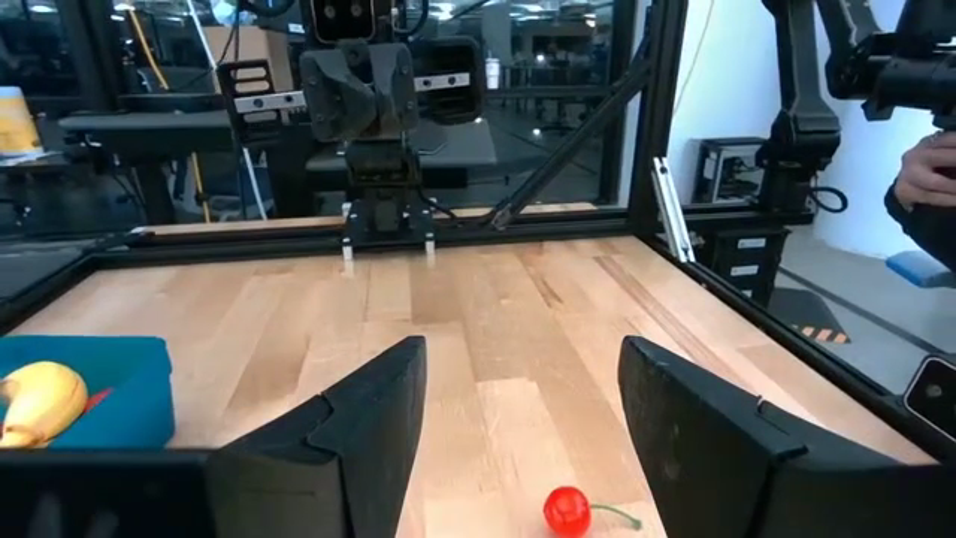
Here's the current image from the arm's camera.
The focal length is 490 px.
Would pulling the yellow banana toward the small red round toy fruit at (565, 505) mean dragging it to the left in the image?
Answer:
no
So that the arms' paths don't cross, which object should the right-hand arm in the image handle, the yellow banana or the small red round toy fruit at (565, 505)?
Answer:
the small red round toy fruit
